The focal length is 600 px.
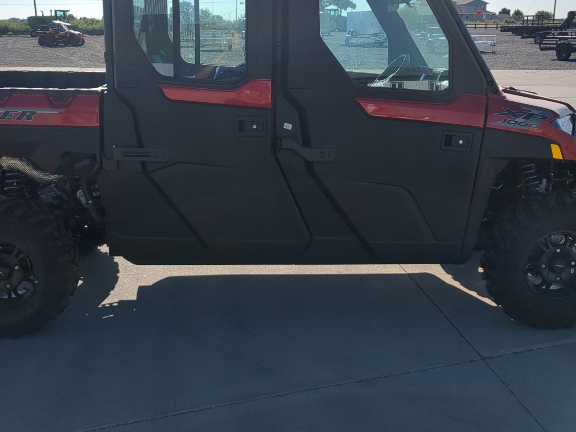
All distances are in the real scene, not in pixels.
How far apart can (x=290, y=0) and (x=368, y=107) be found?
2.50 feet

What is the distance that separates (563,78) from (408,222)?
63.4ft

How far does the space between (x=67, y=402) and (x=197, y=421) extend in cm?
73

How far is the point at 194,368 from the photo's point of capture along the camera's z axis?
11.7ft

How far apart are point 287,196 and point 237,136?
49cm

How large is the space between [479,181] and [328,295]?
143 cm

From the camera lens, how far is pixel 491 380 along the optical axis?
11.5 ft

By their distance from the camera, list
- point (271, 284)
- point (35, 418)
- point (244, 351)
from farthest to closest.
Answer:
point (271, 284), point (244, 351), point (35, 418)

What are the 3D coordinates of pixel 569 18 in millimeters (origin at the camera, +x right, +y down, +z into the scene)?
(20764, -14587, 45163)

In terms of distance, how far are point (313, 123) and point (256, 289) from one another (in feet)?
5.23

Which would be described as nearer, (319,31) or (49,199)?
(319,31)

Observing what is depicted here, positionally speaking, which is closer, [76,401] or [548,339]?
[76,401]

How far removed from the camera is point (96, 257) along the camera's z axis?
5.17 m

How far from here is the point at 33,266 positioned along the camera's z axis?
146 inches

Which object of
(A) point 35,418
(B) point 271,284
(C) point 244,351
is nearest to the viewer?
(A) point 35,418

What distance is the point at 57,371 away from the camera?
3483mm

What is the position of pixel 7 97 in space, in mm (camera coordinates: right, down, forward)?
(-1696, -717, 3546)

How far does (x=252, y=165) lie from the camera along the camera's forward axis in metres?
3.62

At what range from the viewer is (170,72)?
137 inches

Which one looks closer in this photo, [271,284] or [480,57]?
[480,57]

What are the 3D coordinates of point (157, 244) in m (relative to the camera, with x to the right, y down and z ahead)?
(-0.83, 0.18, 3.81)

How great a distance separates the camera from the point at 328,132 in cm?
358

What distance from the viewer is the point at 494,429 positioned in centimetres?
311
